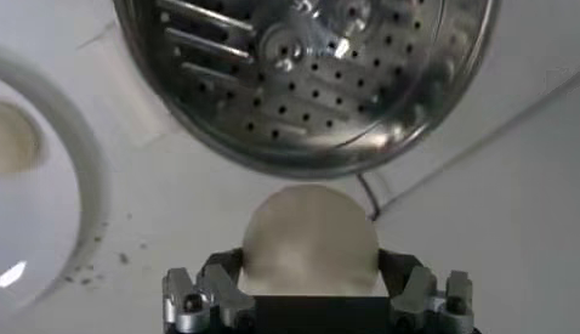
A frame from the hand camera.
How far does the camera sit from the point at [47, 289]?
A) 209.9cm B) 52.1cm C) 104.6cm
B) 52.1cm

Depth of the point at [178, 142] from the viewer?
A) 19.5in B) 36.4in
A) 19.5in

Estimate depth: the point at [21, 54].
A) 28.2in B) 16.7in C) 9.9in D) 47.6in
B) 16.7in

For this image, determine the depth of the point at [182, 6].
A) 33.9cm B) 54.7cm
A) 33.9cm

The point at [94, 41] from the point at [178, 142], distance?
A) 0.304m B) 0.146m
B) 0.146m

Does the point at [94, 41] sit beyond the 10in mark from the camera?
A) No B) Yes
B) Yes

